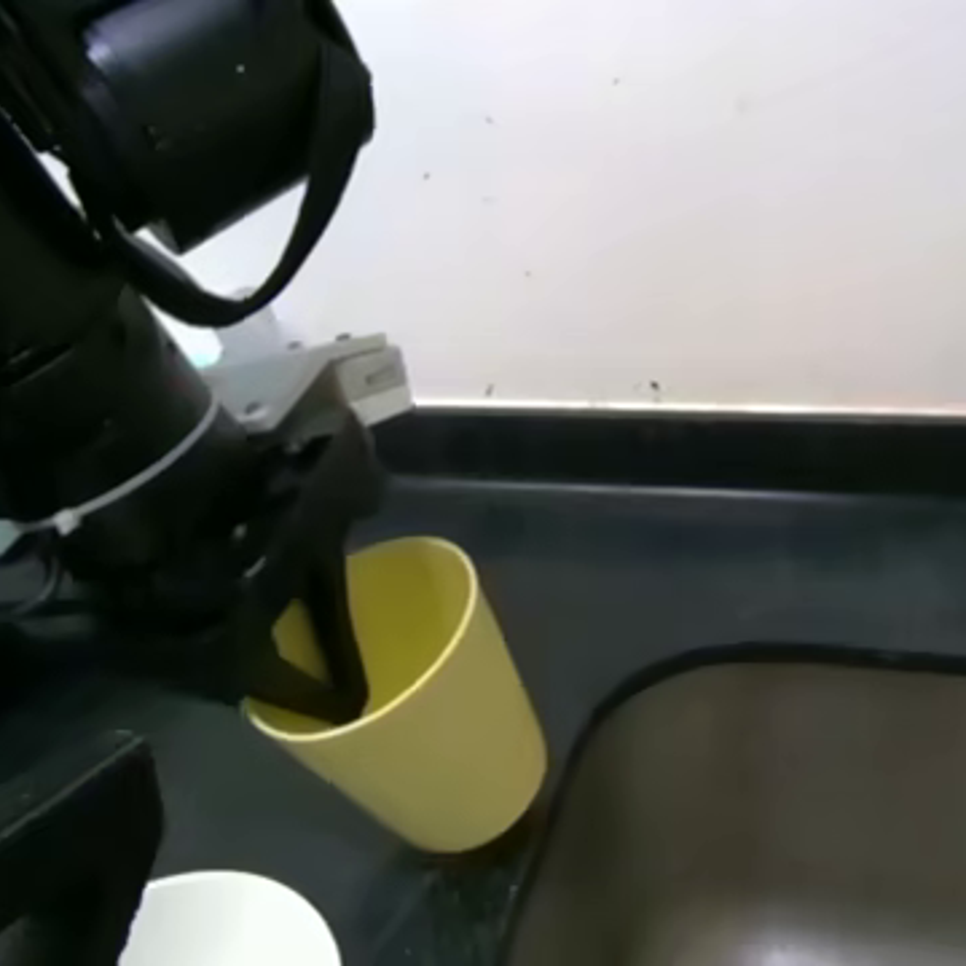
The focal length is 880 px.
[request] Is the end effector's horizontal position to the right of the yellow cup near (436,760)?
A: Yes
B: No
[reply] A
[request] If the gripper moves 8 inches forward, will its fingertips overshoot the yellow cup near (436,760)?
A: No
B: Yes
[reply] B
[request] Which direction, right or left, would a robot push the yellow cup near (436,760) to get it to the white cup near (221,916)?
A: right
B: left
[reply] B
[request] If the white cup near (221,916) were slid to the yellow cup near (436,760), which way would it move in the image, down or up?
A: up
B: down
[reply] A
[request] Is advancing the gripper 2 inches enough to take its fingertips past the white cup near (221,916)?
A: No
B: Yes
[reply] A
